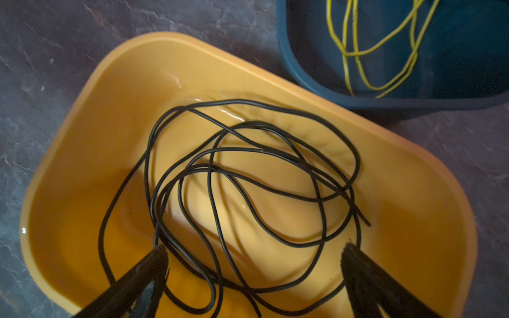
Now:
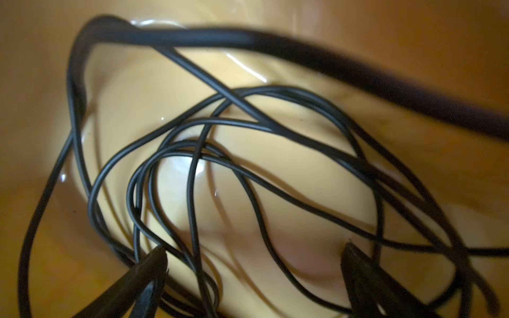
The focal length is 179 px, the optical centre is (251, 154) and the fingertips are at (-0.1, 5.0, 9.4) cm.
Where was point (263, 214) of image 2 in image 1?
[250, 199]
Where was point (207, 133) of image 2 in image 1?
[213, 157]
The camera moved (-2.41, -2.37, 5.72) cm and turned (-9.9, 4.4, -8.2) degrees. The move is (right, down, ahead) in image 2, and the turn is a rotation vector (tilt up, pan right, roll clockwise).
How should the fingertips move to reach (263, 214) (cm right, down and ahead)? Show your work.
In image 1: (250, 199)
Lens distortion: small
Corrected for the turn = (250, 199) rotated by (9.9, -4.4, 8.2) degrees = (232, 166)
Shift in y = 166 − 214 = -48 px
Pixels from centre = 166 − 154 = 12 px
Depth = (focal length × move down − pixels from centre × move ahead) / shift = (179 × (-2.37) − 12 × 5.72) / (-48) = (-424.23 − 68.64) / (-48) = -492.87 / (-48) = 10.3 cm
Right of the camera ≈ 0.7 cm
Down from the camera ≈ 3.2 cm
Offset = (right, down, depth) − fingertips = (0.7, 3.2, 10.3) − (-0.1, 5.0, 9.4) = (0.8, -1.8, 0.9) cm
Between the fingers? no
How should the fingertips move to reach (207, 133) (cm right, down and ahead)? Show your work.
In image 1: (213, 157)
Lens distortion: small, but non-square pixels can throw off triangulation
Estimated depth ≈ 10.0 cm
Right of the camera = (x − centre x) × depth / focal length = (207 − 251) × 10.0 / 179 = -2.5 cm
Down from the camera = (y − centre y) × depth / focal length = (133 − 154) × 10.0 / 179 = -1.2 cm
Offset = (right, down, depth) − fingertips = (-2.5, -1.2, 10.0) − (-0.1, 5.0, 9.4) = (-2.4, -6.2, 0.6) cm
Between the fingers? no
